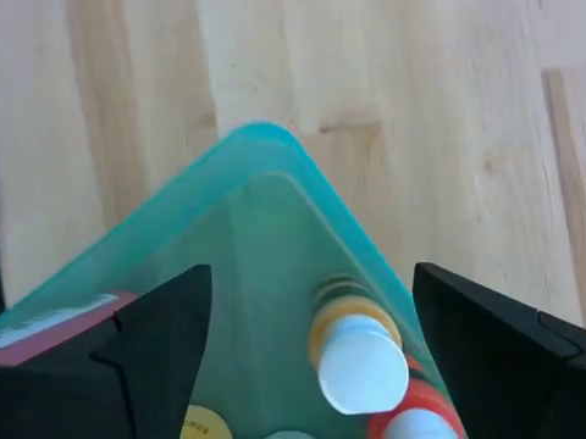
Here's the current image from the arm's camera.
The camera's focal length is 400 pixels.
Operator: Tell me the distance from the viewpoint to the white-capped bottle at pixel (364, 364). (in meters) Return JSON.
Robot: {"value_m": 0.119}
Operator: distance from camera to pixel (38, 64)? (in meters) Return JSON.
Robot: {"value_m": 0.227}
Operator: is pixel (243, 18) nearer to camera compared to pixel (43, 329)
Return JSON.
Robot: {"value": false}
